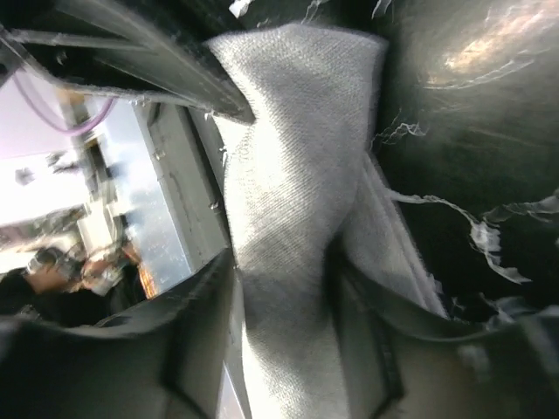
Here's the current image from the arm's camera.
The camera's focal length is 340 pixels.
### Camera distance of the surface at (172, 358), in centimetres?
Close to 7.0 centimetres.

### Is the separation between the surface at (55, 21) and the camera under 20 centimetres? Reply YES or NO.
YES

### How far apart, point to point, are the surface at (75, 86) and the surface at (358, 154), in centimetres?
Straight line: 10.3 centimetres.

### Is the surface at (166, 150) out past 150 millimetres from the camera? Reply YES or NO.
YES

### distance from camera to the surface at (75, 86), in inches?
Around 4.8 inches.

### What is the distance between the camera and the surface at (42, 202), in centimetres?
Roughly 283.9 centimetres.

